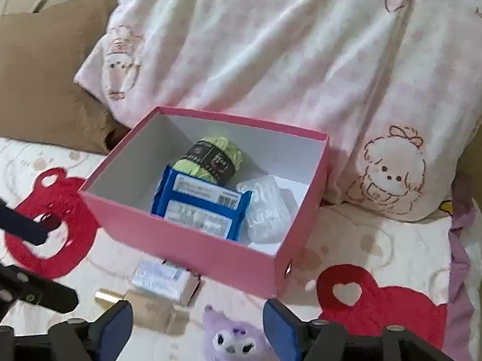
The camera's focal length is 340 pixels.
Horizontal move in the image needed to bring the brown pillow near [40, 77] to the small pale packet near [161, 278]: right.
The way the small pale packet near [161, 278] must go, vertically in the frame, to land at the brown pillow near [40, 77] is up.
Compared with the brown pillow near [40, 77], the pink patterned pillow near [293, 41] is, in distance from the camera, closer.
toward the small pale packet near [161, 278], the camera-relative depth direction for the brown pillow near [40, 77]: closer
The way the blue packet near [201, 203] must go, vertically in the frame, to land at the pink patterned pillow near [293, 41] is up.
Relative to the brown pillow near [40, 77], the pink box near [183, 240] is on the right in the image.
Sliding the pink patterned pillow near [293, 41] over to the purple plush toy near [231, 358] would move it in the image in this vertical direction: down.
